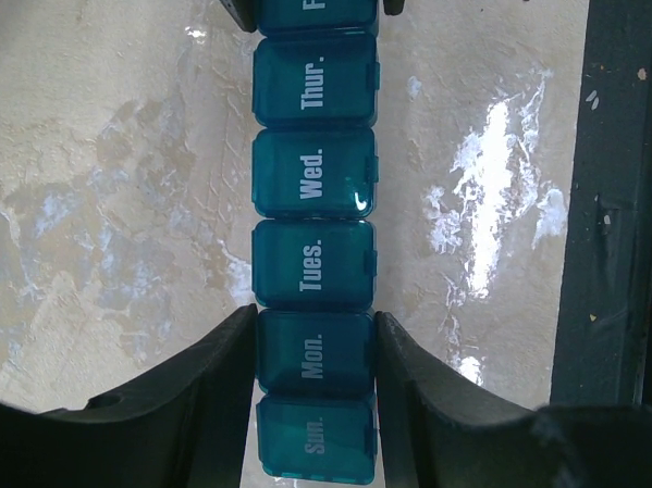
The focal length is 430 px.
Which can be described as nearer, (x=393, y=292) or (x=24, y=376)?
(x=393, y=292)

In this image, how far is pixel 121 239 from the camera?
205 millimetres

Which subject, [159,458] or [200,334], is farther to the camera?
[200,334]

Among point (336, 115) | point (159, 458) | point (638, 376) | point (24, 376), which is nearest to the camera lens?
point (159, 458)

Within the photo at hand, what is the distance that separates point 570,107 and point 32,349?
27.4cm

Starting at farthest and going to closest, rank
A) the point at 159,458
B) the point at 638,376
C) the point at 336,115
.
the point at 638,376 → the point at 336,115 → the point at 159,458

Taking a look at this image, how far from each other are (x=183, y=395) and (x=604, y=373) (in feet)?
0.580

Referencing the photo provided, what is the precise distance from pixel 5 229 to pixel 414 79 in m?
0.210

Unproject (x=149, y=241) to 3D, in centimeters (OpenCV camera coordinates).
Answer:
(-8.3, -0.1, 20.3)

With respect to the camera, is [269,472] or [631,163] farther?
[631,163]

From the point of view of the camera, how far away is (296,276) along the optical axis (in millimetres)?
134

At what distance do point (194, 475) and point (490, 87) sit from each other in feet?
0.594

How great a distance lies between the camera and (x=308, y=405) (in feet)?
0.443

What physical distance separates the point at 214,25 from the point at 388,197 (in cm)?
11.5

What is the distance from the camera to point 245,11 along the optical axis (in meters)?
0.132

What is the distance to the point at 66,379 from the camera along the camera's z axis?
0.206 metres

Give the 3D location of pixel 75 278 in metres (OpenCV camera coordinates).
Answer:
(-0.121, 0.017, 0.207)

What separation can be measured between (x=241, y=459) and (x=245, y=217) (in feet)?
0.353

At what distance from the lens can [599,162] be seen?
191 mm

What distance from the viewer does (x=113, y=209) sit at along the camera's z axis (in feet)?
0.674

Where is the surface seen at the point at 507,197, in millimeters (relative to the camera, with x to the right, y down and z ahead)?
(79, -20, 181)

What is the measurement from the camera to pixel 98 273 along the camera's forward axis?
206 millimetres

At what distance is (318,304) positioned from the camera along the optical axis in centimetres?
13.4
